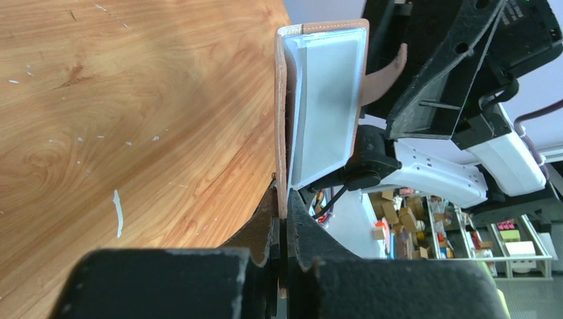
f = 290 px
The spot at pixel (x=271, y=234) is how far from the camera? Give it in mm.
about 89 mm
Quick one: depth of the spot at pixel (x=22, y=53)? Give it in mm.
about 173 mm
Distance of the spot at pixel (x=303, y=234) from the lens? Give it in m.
about 0.09 m
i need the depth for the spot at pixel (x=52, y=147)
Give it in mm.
about 176 mm
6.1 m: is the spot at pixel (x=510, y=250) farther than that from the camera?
no
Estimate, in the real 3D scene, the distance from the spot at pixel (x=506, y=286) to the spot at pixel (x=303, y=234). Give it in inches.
about 198 in
